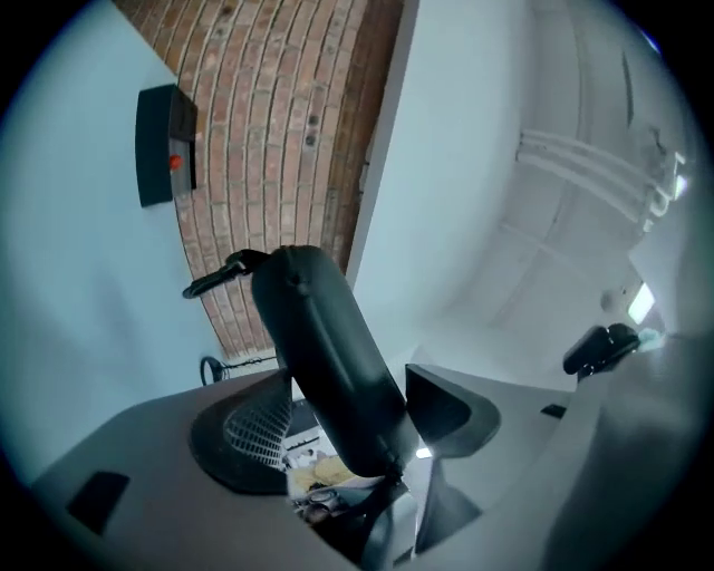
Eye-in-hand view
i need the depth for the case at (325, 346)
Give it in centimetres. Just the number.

8.8

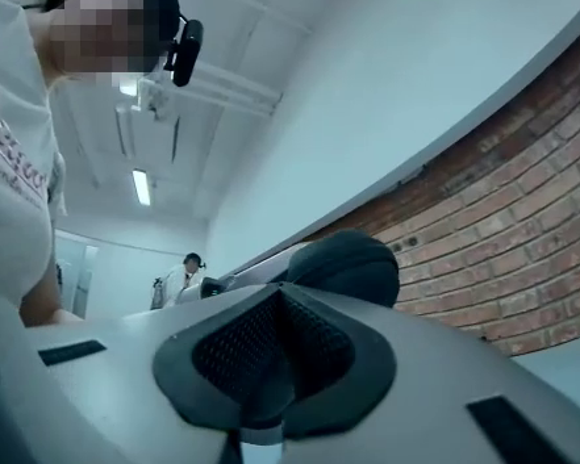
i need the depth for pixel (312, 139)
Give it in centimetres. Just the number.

114.9

